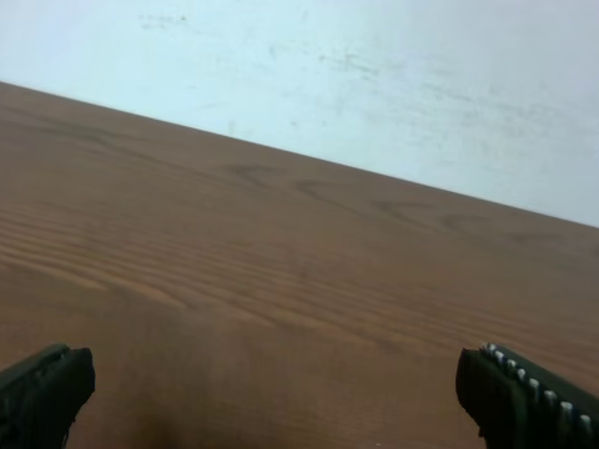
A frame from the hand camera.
dist the white wall at pixel (376, 75) to point (206, 251)? I need it in centimeters. roughly 35.1 cm
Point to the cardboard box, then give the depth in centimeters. I can't spot any cardboard box.
